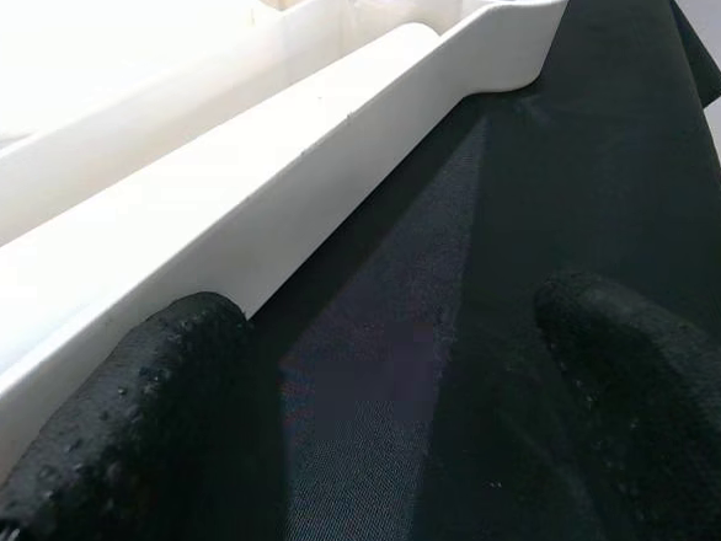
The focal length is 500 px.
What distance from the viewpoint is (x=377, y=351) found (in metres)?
0.132

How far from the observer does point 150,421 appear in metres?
0.060

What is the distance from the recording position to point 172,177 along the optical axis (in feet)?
0.384

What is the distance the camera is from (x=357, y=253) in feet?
0.519

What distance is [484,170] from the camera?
193 millimetres

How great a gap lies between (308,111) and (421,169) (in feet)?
0.224

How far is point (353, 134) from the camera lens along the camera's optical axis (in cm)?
11.9

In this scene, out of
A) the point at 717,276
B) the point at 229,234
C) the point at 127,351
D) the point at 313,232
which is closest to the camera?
the point at 127,351

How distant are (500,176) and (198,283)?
13.5cm

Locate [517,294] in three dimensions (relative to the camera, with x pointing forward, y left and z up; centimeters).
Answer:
(14.6, -4.6, -0.7)

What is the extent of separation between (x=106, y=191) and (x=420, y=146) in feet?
0.411

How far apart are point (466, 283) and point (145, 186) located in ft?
0.299

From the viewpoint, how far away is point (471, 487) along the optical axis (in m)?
0.106

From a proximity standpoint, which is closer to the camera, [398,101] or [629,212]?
[398,101]

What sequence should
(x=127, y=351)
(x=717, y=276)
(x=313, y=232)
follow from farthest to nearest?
1. (x=717, y=276)
2. (x=313, y=232)
3. (x=127, y=351)

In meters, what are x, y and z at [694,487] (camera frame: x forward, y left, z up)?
(0.060, -0.040, -0.026)

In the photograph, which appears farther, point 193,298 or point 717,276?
point 717,276

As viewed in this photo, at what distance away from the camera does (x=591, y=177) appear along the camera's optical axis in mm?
191

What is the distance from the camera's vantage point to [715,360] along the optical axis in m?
0.064

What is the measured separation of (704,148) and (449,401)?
174mm

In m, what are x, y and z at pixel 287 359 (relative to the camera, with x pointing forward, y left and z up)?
(0.129, 0.019, -0.023)

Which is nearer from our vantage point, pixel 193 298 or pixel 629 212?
pixel 193 298
